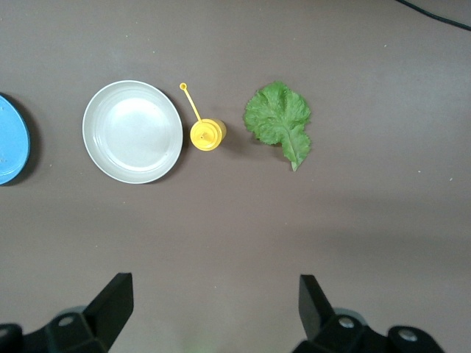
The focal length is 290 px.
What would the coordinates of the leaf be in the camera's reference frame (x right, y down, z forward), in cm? (7.5, -12.0, 53.9)
